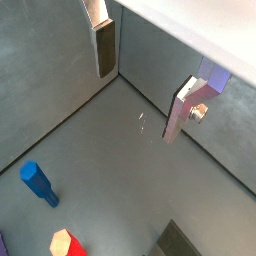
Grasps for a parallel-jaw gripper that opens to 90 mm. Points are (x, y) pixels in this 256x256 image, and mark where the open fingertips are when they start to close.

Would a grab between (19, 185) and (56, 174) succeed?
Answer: Yes

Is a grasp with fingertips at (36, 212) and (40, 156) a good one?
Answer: Yes

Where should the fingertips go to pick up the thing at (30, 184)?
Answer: [[25, 198], [50, 167]]

